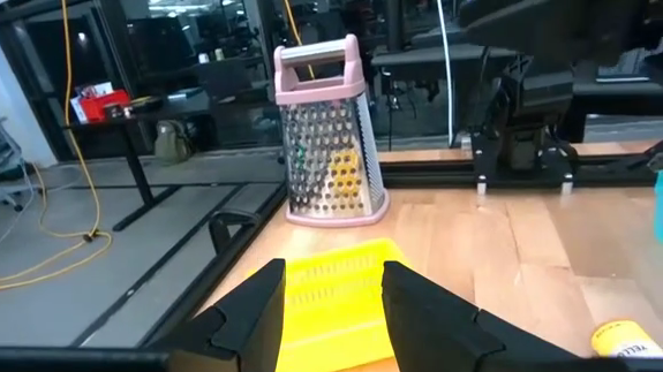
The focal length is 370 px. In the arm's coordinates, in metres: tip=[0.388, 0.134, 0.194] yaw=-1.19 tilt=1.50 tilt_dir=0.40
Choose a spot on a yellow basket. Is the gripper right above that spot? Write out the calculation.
Yellow basket: pixel (336, 335)
Where the gripper would land: below the picture
Gap right in the picture ≈ -0.005 m
Gap up in the picture ≈ 0.128 m
Picture right, in the arm's axes = (cos(yaw), sin(yaw)) = (cos(-1.19), sin(-1.19)) = (0.372, -0.928)
Picture up, in the arm's axes = (-sin(yaw), cos(yaw)) = (0.928, 0.372)
Move = gap right × picture right + gap up × picture up = -0.005 × (0.372, -0.928) + 0.128 × (0.928, 0.372) = (0.117, 0.052) m
New position = tip + move = (0.388, 0.134) + (0.117, 0.052) = (0.505, 0.186) m
Distance to move = √(0.117² + 0.052²) = 0.128 m
Lined up (within 0.02 m)? 0.128 ≥ 0.02, so no
